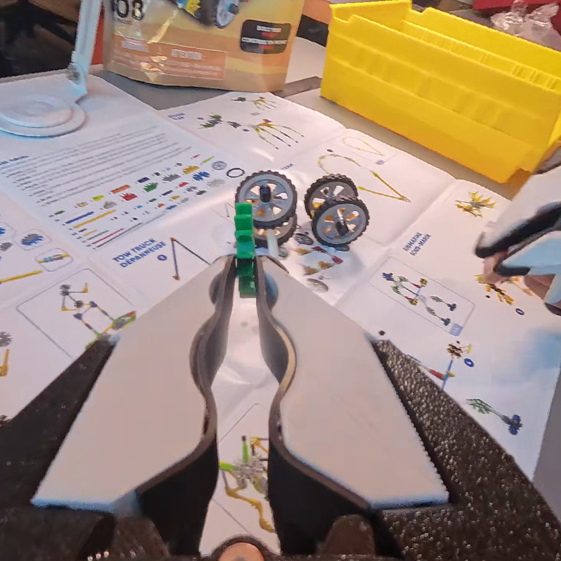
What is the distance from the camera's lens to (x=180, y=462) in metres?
0.07

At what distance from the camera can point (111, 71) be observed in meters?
0.51

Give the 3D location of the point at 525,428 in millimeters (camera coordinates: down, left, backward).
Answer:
(89, -145, -255)

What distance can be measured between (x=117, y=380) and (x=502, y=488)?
7.1cm

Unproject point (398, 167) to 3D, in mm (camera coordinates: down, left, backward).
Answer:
(-121, -127, -475)

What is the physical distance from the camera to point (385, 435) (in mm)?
74

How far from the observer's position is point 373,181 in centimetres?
44.0

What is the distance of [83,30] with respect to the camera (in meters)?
0.40

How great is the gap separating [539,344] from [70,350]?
0.32m

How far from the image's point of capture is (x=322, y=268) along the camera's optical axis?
1.064ft

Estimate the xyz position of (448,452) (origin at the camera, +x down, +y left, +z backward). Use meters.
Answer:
(0.030, -0.029, -0.072)

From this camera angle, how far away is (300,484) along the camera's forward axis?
0.07m

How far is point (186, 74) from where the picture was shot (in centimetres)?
50.9

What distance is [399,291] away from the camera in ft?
1.06
